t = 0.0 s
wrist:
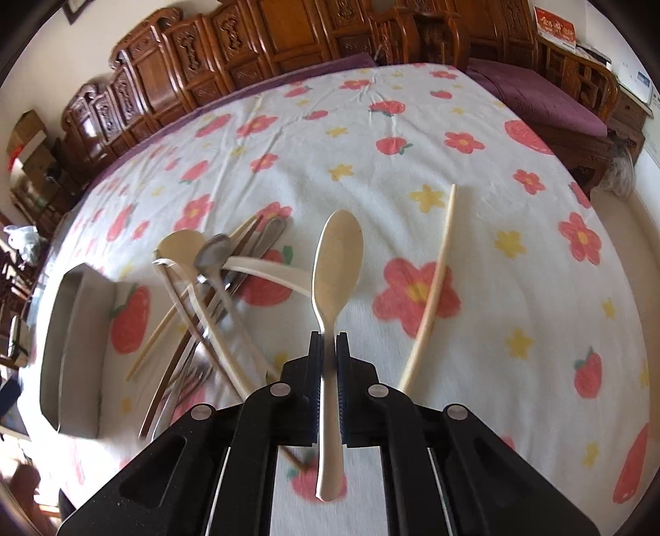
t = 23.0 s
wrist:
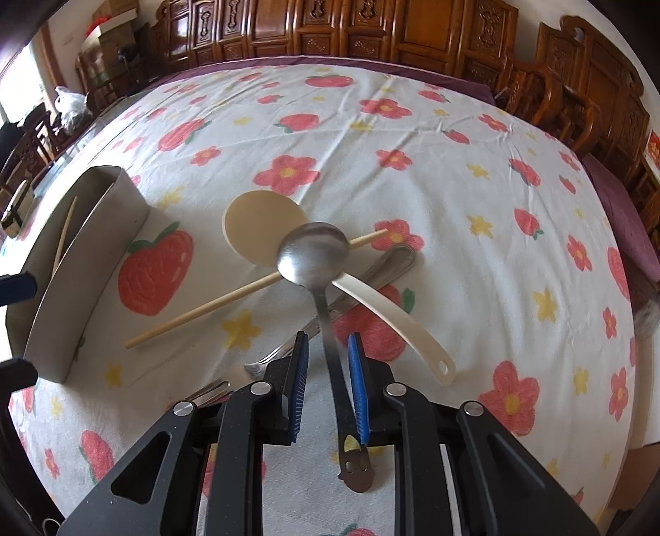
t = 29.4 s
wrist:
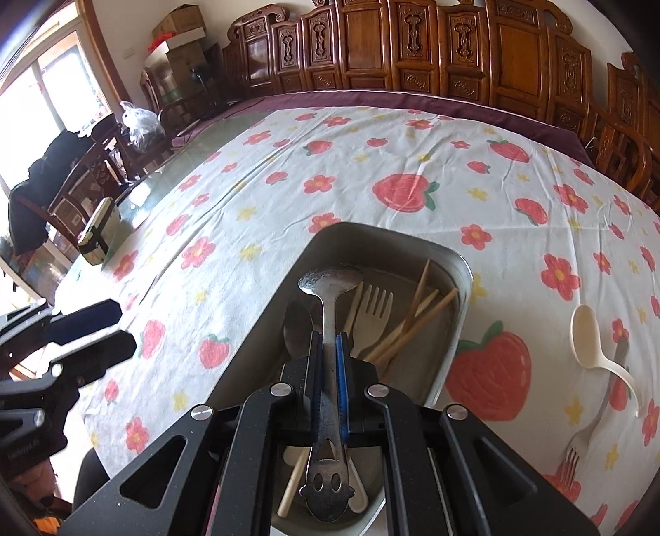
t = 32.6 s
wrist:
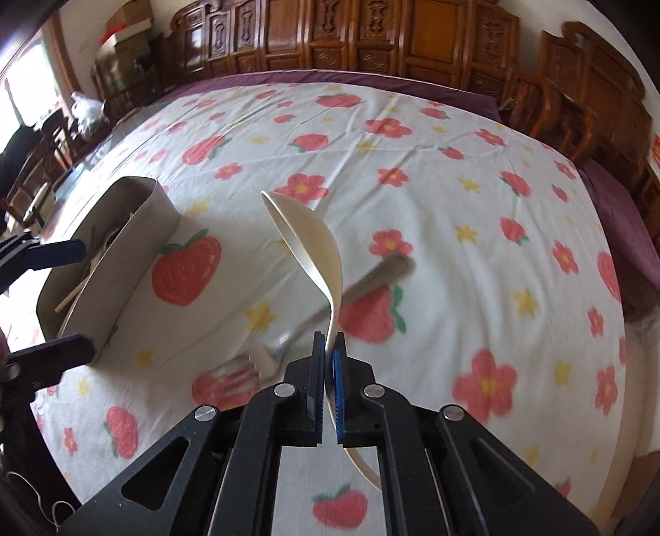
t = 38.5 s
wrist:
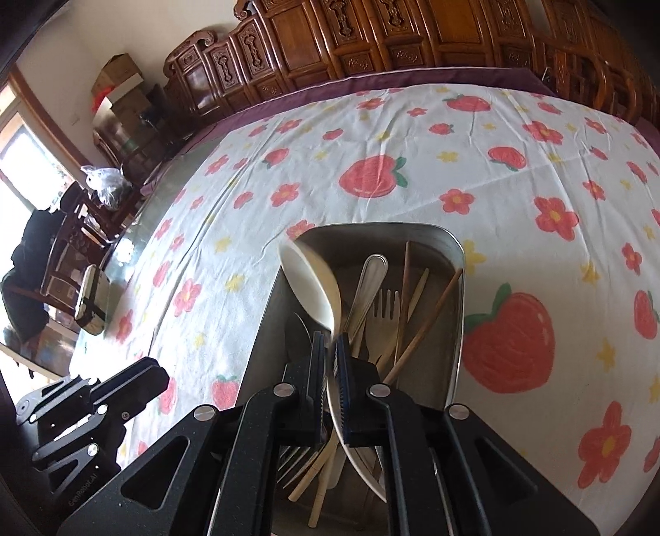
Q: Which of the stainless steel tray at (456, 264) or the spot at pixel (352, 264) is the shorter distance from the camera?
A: the stainless steel tray at (456, 264)
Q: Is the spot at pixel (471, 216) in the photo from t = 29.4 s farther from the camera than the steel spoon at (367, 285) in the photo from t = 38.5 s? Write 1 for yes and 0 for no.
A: 1
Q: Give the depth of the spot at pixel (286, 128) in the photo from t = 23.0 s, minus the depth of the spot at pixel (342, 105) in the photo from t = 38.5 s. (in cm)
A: -17.1 cm
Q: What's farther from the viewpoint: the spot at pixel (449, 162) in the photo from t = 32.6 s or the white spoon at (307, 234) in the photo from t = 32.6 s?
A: the spot at pixel (449, 162) in the photo from t = 32.6 s
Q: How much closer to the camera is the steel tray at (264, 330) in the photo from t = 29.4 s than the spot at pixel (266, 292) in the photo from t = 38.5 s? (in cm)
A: 7.4 cm
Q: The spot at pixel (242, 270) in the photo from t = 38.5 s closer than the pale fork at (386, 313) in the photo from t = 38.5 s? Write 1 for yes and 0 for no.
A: 0
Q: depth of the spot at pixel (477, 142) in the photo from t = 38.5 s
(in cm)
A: 24.7 cm
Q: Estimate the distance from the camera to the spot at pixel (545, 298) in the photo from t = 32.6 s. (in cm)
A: 16.9 cm
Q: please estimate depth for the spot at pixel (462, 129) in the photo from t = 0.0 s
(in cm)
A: 22.3 cm
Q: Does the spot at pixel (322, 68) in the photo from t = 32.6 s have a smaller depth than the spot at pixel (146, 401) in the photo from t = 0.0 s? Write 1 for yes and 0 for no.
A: 0
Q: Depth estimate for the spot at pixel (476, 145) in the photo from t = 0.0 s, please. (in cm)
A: 20.6 cm
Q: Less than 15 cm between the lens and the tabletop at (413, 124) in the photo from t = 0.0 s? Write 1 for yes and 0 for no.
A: 0
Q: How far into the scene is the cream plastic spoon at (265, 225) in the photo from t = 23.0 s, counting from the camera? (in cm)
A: 15.6 cm
